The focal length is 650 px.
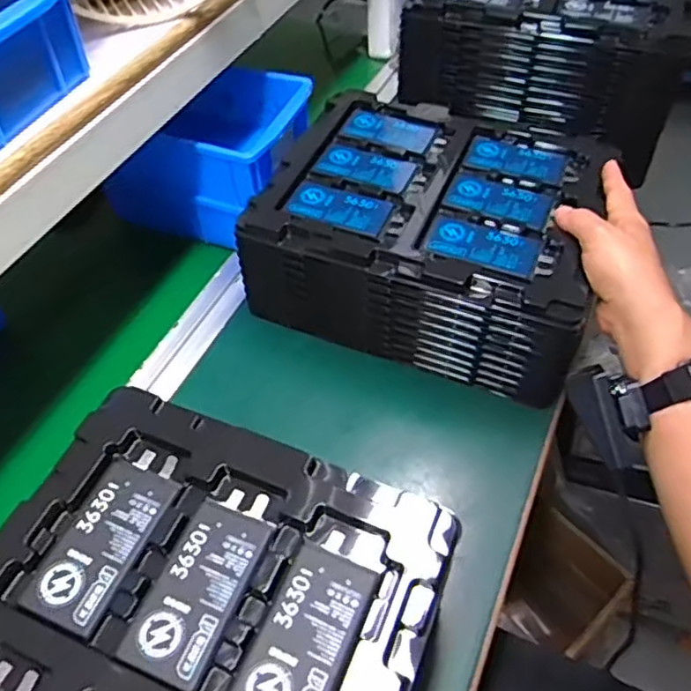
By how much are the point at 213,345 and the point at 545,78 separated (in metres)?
0.432

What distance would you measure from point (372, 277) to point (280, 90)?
251mm

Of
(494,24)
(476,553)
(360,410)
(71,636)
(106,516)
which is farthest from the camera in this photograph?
(494,24)

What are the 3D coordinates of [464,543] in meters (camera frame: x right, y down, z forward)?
(0.084, 0.139, 0.454)

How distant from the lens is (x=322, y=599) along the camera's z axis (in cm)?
31.6

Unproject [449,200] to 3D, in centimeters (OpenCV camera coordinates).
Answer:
(8.6, -12.0, 53.9)

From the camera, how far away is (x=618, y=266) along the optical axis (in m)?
0.453

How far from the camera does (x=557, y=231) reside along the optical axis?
51.5 cm

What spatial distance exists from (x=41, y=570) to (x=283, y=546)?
0.122 metres

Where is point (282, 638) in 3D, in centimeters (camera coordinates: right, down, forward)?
(-3.0, 13.8, 30.5)

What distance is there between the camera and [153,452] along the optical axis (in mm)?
369

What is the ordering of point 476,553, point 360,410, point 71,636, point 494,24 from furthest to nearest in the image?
point 494,24 > point 360,410 > point 476,553 > point 71,636

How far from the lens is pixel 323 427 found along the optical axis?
1.733ft

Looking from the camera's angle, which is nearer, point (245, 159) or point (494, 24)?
point (245, 159)

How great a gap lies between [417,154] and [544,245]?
5.76 inches

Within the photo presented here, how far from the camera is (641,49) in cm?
60.4

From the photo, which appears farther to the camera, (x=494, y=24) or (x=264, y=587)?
(x=494, y=24)

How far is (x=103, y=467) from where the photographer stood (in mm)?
361

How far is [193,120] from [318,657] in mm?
526

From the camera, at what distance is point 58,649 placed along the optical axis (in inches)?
11.96

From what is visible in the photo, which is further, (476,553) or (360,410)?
(360,410)

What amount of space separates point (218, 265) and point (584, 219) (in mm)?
346

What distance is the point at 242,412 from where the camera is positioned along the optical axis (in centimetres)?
53.1
